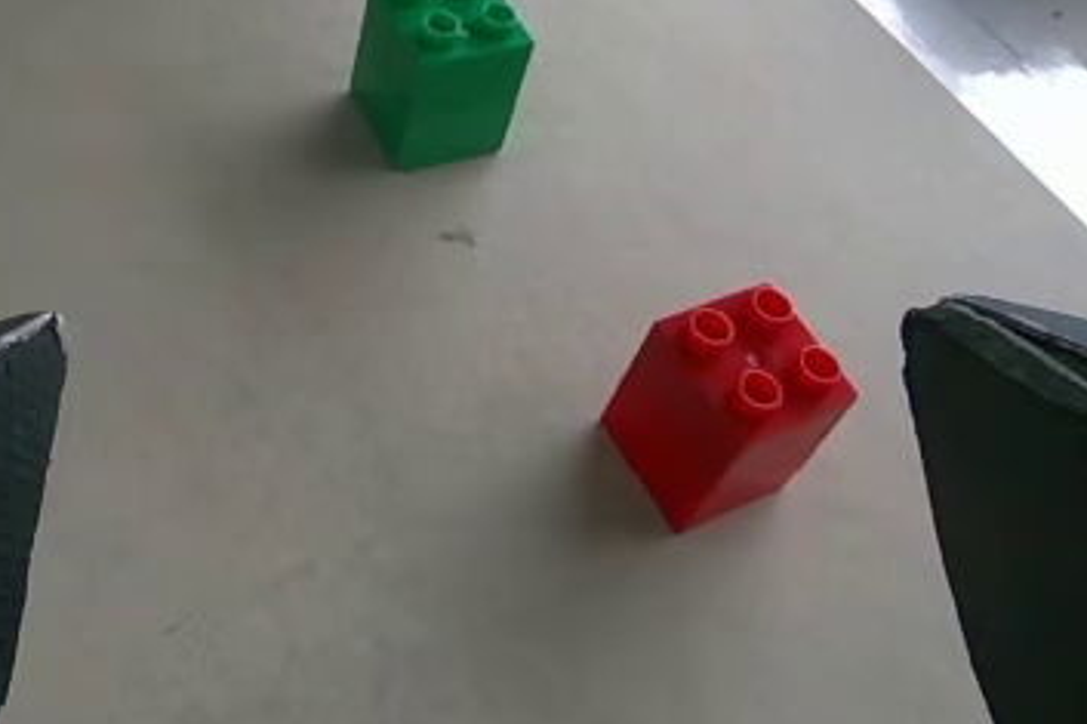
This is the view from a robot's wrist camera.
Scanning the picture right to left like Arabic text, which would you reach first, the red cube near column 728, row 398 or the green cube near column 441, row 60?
the red cube
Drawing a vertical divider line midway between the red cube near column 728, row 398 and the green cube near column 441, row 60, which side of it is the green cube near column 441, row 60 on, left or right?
left
